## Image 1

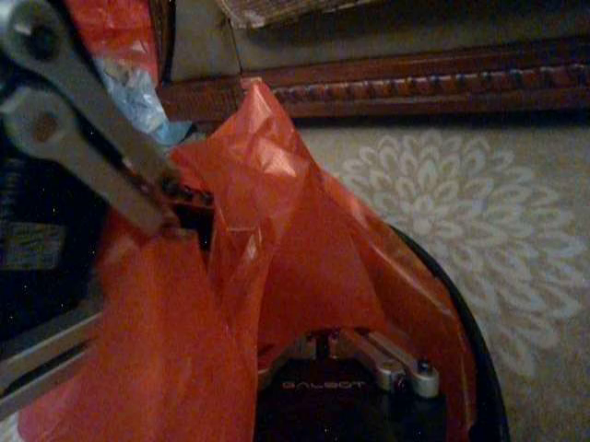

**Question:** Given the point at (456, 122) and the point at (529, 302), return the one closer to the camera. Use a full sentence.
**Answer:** In the comparison between the point at (456, 122) and the point at (529, 302), the closer to the camera is the point at (529, 302).

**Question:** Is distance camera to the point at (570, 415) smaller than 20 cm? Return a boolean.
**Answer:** False

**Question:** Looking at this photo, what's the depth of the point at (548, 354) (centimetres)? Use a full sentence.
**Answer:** The estimated depth of the point at (548, 354) from the camera is 38.1 cm.

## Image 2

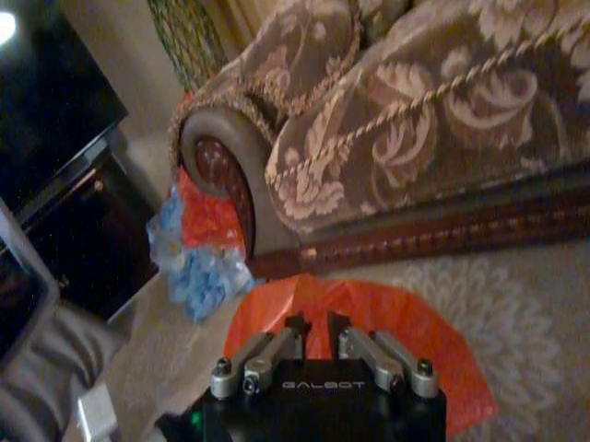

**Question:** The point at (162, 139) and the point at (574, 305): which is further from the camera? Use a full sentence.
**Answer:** Of the point at (162, 139) and the point at (574, 305), the camera is farther from the point at (162, 139).

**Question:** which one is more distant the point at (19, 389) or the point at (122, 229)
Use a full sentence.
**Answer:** Between the point at (19, 389) and the point at (122, 229), the more distant from the lens is the point at (122, 229).

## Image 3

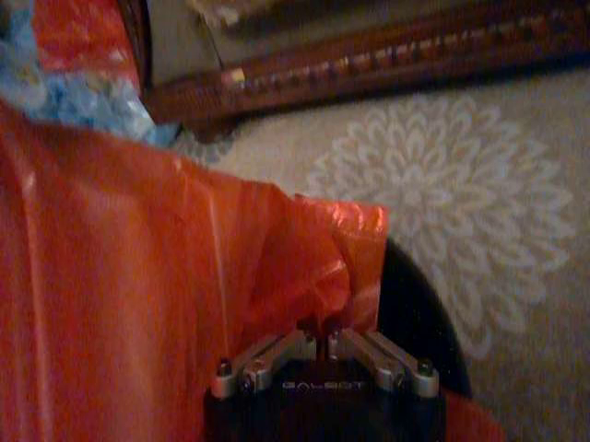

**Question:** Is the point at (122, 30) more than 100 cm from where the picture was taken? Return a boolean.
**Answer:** False

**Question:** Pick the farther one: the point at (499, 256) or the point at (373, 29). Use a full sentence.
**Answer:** Comparing the point at (499, 256) with the point at (373, 29), the object at greater depth is the point at (373, 29).

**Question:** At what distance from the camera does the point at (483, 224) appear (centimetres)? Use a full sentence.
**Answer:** The camera is separated from the point at (483, 224) by 47.6 cm.

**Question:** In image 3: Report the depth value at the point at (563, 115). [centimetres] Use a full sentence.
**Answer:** The depth of the point at (563, 115) is 51.7 cm.

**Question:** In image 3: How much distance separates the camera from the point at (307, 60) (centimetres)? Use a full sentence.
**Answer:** Seen from the camera, the point at (307, 60) lies at a depth of 60.5 cm.

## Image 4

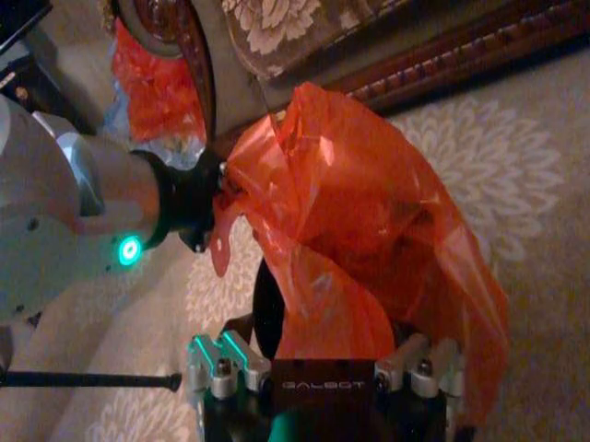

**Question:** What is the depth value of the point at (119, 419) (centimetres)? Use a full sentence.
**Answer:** By my estimate, the point at (119, 419) is 72.6 cm from the camera.

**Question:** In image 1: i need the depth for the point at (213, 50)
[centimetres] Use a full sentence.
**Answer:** Along the camera's viewing axis, the point at (213, 50) is 66.1 cm out.

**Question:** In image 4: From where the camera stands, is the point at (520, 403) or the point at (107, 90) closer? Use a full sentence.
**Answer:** Looking at the point at (520, 403) and the point at (107, 90), the camera sits closer to the point at (520, 403).

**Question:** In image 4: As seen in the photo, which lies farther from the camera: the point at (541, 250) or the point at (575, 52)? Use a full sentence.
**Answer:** Of the point at (541, 250) and the point at (575, 52), the one with the larger depth is the point at (575, 52).

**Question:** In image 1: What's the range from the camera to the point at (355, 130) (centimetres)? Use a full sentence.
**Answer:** Along the camera's viewing axis, the point at (355, 130) is 73.4 cm out.

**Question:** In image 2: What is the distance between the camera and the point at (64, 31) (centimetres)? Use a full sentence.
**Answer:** From the lens, the point at (64, 31) is about 172.0 cm away.

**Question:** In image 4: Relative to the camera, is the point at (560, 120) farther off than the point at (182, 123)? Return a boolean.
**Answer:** False

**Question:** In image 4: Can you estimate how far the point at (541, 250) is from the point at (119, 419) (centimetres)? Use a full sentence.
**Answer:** The direct distance between the point at (119, 419) and the point at (541, 250) works out to 92.8 cm.

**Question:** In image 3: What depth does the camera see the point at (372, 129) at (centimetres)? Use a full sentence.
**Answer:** In camera coordinates, the point at (372, 129) has a depth of 66.1 cm.

